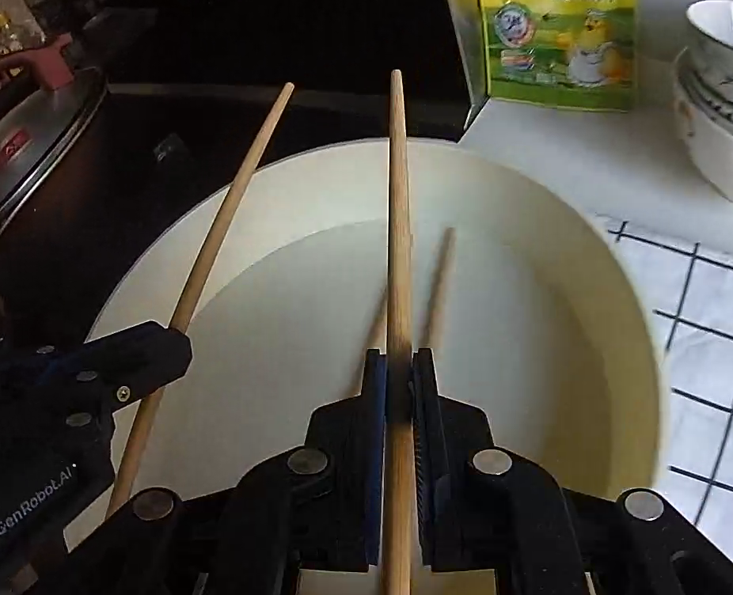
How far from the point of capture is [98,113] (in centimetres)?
27.4

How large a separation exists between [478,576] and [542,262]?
155 mm

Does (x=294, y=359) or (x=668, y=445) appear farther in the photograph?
(x=294, y=359)

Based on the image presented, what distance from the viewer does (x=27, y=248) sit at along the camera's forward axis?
25.9 cm

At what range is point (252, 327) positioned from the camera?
288 mm

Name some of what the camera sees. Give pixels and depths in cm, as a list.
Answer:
- yellow spouted pouch (560, 9): 29.4 cm

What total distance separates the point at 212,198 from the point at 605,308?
0.224 metres

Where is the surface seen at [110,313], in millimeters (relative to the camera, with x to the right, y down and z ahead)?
(-151, 12, 259)

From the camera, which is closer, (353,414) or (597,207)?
(353,414)

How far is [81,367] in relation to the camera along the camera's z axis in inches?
5.18

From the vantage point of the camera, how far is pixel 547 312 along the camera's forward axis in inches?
9.17

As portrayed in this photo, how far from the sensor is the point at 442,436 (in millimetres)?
89

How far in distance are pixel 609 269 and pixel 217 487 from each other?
0.218 m

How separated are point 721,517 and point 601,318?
0.120 metres

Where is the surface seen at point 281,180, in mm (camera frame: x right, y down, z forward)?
(-51, -69, 283)

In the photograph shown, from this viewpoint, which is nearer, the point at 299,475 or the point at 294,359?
the point at 299,475

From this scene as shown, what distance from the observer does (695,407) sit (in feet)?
0.662

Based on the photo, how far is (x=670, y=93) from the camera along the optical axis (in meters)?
0.306
